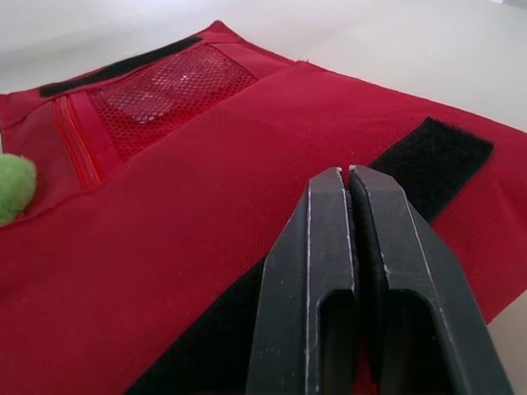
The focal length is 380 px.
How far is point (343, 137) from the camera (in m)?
0.15
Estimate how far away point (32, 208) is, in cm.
18.3
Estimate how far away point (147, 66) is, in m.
0.28
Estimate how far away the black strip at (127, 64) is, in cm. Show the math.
Physical size ≈ 12.4 cm
Edges: (40, 94), (201, 40)
Size in the image = √((201 - 40)² + (94 - 40)²) = 170 px
Distance from the camera = focal length · physical size / size in the image = 380 · 12.4 / 170 = 27.7 cm
